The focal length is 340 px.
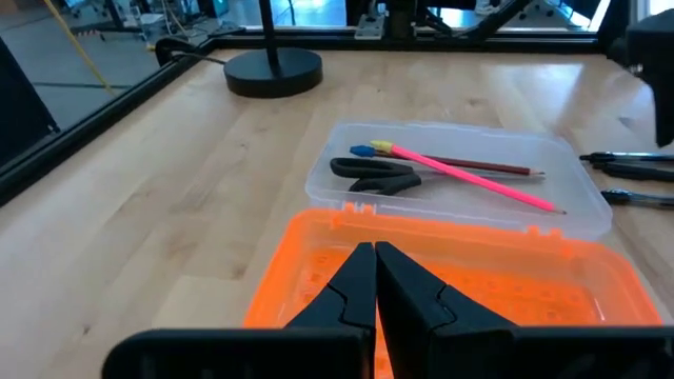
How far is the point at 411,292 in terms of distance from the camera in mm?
72

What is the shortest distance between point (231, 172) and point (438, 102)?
287 millimetres

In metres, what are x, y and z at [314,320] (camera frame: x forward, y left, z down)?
(0.060, 0.005, 0.023)

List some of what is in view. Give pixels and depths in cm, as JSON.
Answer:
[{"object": "pink pencil", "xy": [479, 178], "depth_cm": 29.8}, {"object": "dark pencil", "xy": [495, 165], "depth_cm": 32.0}]

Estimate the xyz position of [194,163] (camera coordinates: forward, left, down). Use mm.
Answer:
(363, 155, -31)

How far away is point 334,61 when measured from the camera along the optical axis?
1.958ft

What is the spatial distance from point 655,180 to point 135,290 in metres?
0.45

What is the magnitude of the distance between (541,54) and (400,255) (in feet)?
2.17

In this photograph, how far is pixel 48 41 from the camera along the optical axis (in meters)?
3.69

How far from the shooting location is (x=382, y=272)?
0.09 meters

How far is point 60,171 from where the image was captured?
36.1cm

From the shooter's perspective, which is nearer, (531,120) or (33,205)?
(33,205)

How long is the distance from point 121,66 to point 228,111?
3297 millimetres

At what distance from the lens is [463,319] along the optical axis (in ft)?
0.20

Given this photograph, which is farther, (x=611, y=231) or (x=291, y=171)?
(x=291, y=171)

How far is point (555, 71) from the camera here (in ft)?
1.75

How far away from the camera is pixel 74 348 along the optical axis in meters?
0.21

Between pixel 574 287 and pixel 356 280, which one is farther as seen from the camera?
pixel 574 287
